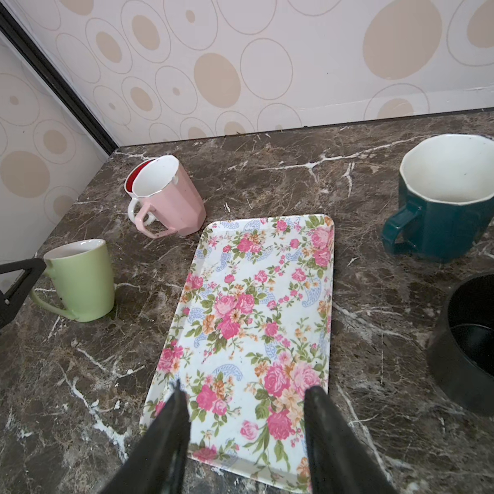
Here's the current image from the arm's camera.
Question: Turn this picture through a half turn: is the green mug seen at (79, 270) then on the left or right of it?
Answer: Right

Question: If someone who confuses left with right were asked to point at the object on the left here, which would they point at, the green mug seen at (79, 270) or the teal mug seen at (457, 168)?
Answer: The teal mug

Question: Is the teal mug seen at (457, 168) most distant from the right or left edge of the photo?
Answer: Left

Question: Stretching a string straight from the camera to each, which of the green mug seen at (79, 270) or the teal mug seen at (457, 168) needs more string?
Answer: The green mug

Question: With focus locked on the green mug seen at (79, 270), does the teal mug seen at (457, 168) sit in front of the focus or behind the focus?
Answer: In front of the focus

